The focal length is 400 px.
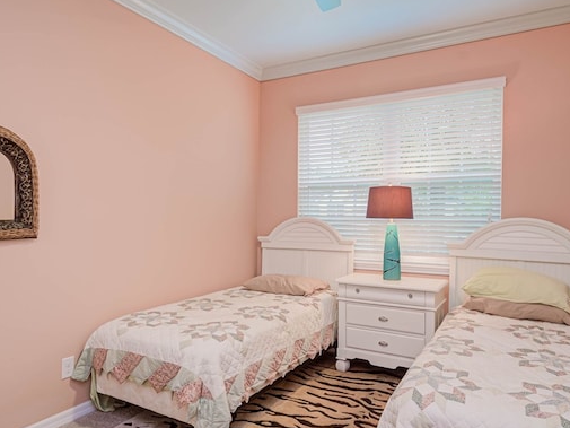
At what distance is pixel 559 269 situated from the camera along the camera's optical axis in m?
2.78

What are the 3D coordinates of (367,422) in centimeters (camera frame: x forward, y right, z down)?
(231, 48, 121)

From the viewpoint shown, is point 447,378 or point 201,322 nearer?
point 447,378

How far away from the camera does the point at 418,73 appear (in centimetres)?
337

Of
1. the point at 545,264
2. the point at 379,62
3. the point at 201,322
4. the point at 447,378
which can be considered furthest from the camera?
the point at 379,62

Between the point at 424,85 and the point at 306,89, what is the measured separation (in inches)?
43.9

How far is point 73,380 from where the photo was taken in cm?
236

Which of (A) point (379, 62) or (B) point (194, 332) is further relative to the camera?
(A) point (379, 62)

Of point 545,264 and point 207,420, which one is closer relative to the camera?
point 207,420

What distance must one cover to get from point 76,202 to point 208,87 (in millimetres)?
1563

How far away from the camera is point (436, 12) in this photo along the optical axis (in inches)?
115

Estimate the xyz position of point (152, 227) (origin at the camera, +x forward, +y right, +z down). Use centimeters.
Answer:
(291, -96, 10)

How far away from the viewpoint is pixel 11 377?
2.08 meters

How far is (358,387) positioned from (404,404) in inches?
55.4

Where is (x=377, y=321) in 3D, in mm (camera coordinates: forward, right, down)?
(2964, 685, 795)

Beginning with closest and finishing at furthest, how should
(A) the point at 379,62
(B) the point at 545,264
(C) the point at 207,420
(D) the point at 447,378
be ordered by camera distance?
1. (D) the point at 447,378
2. (C) the point at 207,420
3. (B) the point at 545,264
4. (A) the point at 379,62

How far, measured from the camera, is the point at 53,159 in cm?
228

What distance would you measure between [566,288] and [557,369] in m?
1.13

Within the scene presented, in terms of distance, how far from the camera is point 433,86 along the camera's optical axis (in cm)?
329

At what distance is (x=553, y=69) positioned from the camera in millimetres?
2891

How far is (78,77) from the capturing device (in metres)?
2.41

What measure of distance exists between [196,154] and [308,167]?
112cm

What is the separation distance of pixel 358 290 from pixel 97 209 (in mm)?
1923
